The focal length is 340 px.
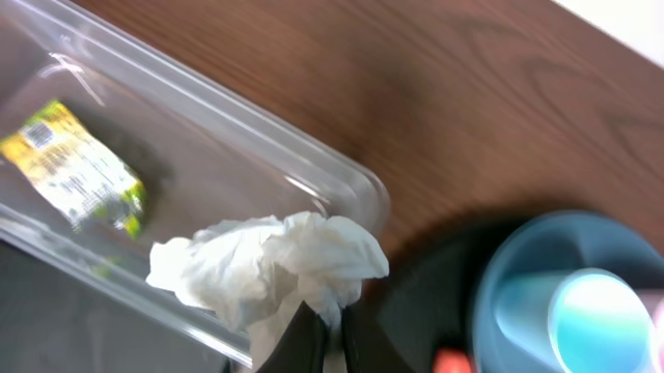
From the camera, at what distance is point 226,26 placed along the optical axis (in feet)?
1.055

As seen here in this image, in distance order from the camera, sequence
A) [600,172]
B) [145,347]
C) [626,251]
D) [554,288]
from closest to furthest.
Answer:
[554,288]
[145,347]
[626,251]
[600,172]

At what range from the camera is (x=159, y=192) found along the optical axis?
284 millimetres

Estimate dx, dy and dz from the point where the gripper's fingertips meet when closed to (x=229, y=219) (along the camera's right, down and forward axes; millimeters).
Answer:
(-89, -6, 193)

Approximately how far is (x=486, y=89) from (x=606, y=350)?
0.250 m

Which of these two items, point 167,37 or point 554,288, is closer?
point 554,288

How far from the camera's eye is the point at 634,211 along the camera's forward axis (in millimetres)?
350

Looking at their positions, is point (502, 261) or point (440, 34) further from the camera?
point (440, 34)

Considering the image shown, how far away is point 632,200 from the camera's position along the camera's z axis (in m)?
0.352

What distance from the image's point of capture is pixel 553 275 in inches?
10.14

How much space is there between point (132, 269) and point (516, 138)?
0.377 meters

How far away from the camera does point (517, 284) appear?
0.287m

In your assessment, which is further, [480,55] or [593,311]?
[480,55]

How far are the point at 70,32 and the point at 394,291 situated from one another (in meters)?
0.347

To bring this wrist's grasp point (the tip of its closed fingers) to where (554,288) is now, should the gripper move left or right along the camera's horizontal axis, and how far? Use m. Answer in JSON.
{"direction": "right", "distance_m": 0.158}

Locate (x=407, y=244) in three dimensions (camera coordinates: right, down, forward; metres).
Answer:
(0.066, 0.052, 0.309)

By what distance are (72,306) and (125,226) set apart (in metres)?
0.078

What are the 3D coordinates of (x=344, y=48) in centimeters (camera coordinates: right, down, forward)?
(1.0, -13.9, 33.6)

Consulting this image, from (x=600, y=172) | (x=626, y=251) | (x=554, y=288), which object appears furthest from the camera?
(x=600, y=172)

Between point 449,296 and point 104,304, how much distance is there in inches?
11.33

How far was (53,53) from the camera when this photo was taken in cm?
28.9

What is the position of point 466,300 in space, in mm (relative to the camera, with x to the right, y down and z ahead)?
(119, 103, 305)

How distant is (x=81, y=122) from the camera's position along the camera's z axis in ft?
0.933

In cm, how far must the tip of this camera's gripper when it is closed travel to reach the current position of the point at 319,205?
20.7

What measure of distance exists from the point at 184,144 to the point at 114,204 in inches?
3.11

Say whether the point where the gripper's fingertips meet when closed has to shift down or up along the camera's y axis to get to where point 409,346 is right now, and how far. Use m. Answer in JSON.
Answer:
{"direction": "down", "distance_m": 0.104}

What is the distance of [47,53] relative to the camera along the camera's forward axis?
287 mm
